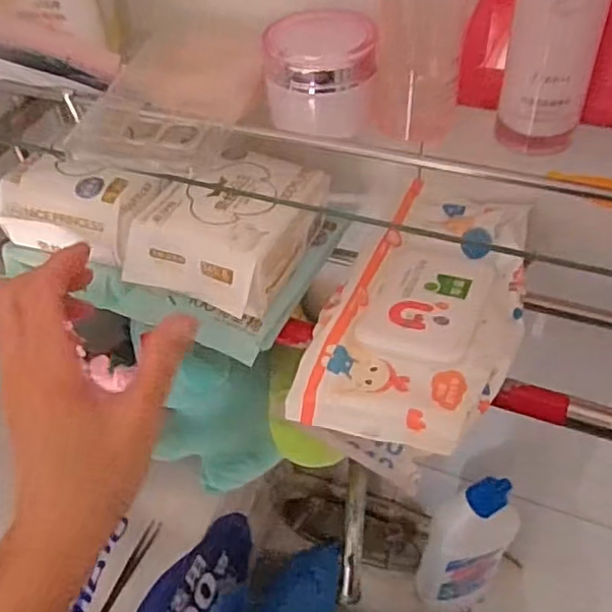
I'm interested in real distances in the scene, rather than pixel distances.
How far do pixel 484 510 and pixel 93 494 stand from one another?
39.3 cm

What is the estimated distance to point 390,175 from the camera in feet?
1.586

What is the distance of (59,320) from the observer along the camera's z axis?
32.6cm

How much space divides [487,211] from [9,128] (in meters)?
0.318

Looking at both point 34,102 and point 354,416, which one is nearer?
point 354,416

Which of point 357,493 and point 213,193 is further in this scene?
point 357,493

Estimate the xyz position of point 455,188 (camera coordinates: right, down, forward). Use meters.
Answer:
(0.104, -0.081, 0.448)

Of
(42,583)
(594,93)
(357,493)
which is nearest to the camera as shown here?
(42,583)

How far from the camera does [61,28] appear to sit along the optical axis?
41.0 centimetres

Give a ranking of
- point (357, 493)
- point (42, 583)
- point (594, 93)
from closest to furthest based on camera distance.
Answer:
point (42, 583), point (594, 93), point (357, 493)

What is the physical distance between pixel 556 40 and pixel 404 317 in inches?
6.41

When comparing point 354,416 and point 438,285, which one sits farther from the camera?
point 438,285

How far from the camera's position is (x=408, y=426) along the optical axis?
341mm

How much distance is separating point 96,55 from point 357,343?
9.84 inches

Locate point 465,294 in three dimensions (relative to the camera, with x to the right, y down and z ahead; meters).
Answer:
(0.096, -0.007, 0.388)

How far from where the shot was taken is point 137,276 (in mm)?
393

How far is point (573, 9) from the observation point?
29.2 centimetres

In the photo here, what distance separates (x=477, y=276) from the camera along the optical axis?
15.86 inches

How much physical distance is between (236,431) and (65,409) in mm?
250

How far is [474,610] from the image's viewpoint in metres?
0.755

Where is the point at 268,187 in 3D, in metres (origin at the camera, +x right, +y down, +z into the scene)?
(-0.023, -0.074, 0.404)

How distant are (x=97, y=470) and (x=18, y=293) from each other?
0.098 m

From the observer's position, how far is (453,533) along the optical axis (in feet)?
1.988
